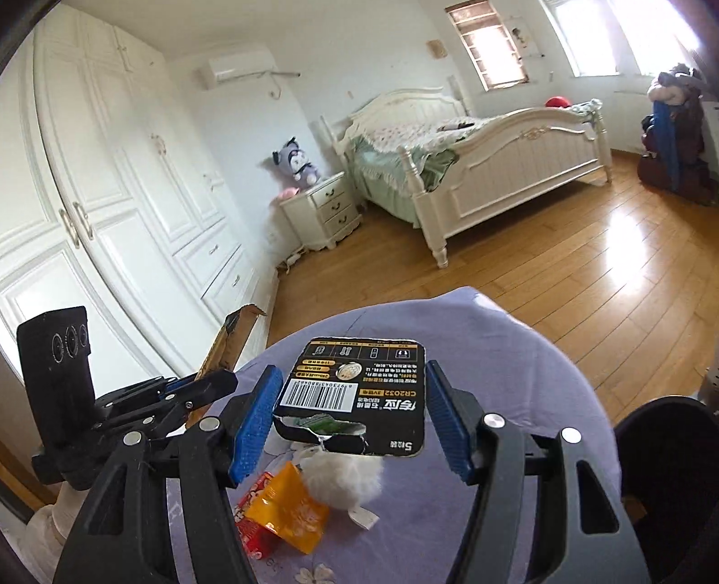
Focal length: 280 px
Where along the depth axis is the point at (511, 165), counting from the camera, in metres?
1.364 m
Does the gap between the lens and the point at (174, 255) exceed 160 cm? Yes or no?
no
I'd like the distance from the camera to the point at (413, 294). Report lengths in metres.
1.440 m
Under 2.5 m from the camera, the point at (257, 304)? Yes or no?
yes
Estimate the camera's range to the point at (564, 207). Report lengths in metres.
1.487 m
